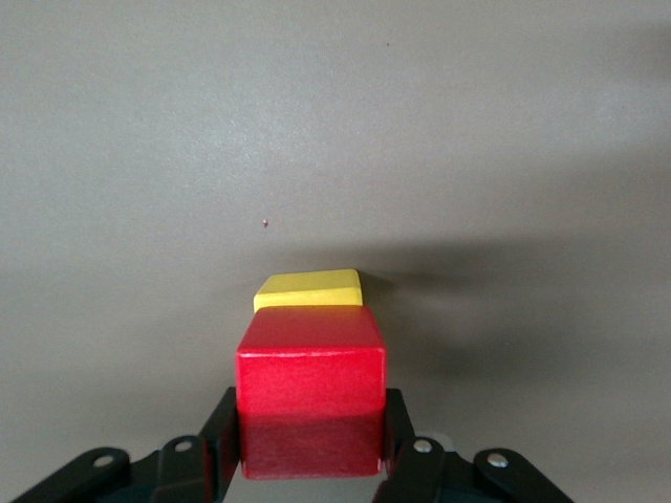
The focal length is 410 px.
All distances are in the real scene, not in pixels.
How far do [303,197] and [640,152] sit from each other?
18.3cm

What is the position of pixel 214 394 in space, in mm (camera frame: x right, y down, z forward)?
(-73, 82, 238)

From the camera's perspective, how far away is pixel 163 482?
0.312 ft

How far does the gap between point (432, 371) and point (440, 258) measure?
6.7cm

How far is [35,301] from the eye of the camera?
0.229 meters

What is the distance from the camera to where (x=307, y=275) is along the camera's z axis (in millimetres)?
220

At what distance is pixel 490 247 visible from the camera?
8.88 inches

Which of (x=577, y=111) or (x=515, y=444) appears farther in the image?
(x=515, y=444)

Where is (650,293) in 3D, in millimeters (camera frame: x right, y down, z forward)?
(178, 22, 230)

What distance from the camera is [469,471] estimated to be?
11.1cm

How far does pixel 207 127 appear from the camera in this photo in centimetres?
21.4

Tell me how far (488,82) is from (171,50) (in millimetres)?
165

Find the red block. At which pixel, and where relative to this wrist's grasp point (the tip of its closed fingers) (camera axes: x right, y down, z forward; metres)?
(310, 388), offset (0.001, -0.016, -0.023)

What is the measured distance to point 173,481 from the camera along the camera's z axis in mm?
95

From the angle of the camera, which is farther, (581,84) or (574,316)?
(574,316)

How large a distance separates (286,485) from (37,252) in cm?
19.9

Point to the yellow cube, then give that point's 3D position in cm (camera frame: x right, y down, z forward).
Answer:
(310, 290), at (-1.3, 1.6, 18.8)

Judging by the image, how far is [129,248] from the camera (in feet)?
0.736

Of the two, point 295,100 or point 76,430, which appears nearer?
point 295,100
